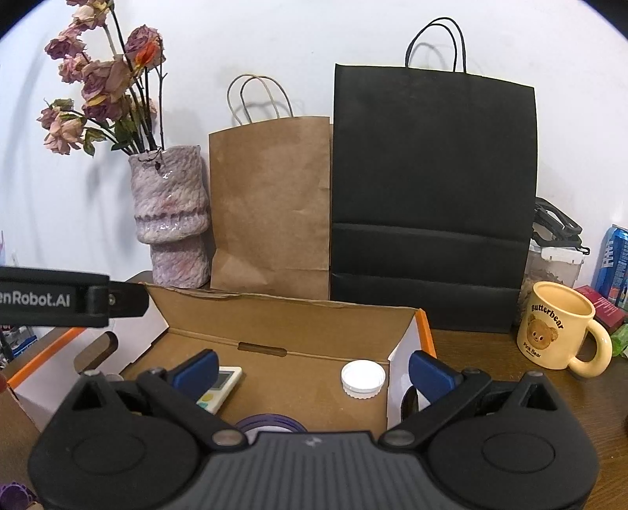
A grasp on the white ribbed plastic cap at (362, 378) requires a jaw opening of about 4.2 cm.
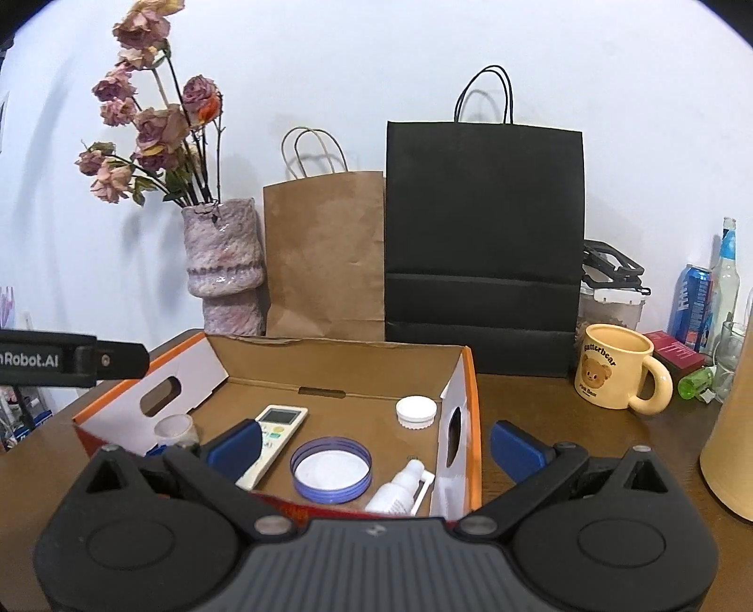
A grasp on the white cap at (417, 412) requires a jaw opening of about 4.1 cm.
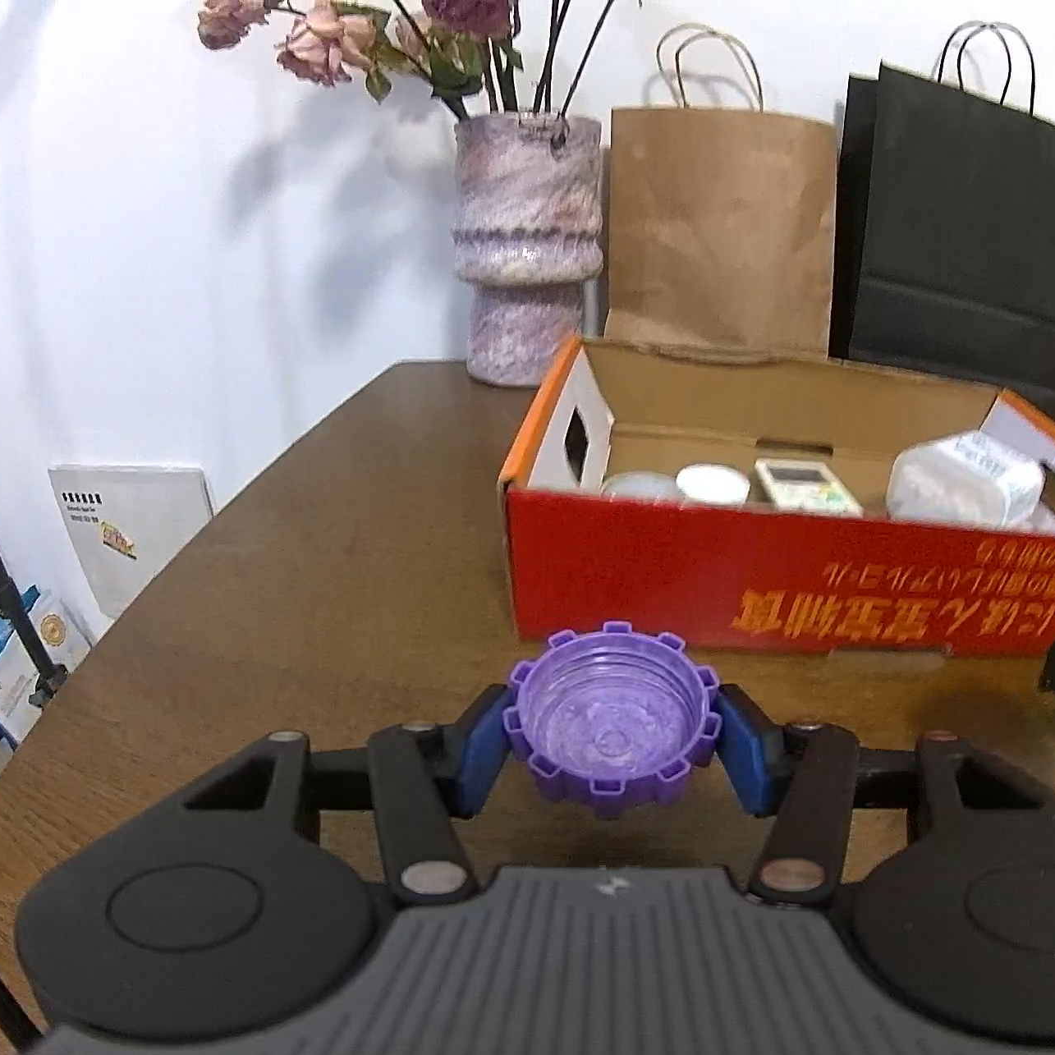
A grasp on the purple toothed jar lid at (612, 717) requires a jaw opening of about 4.7 cm.
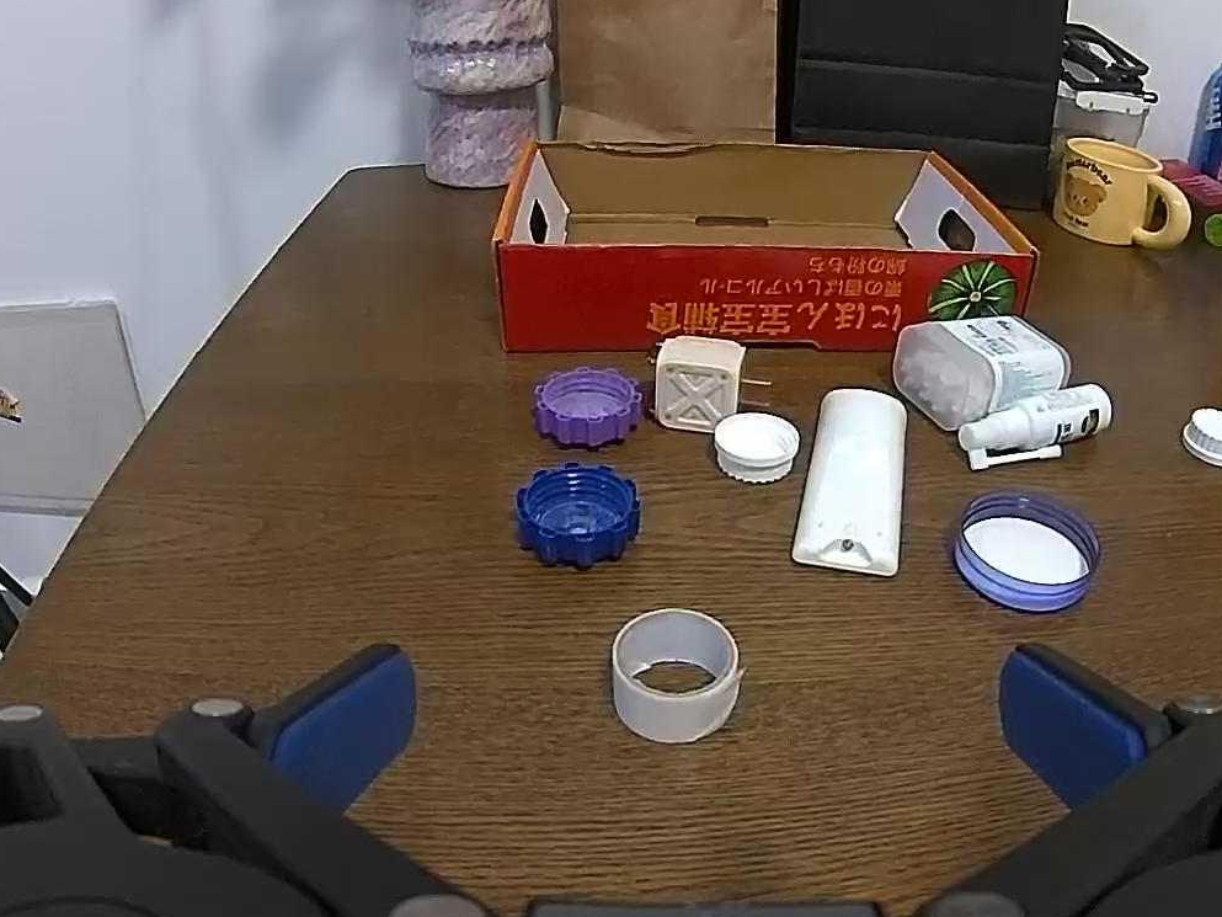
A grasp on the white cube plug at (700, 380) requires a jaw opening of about 4.4 cm.
